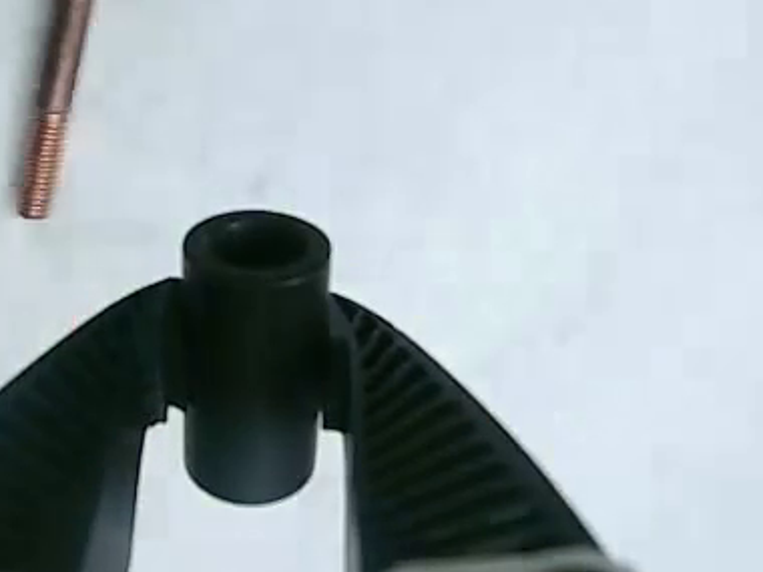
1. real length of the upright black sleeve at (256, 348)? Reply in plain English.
That's around 4.3 cm.
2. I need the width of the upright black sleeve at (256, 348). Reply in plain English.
2.1 cm wide.
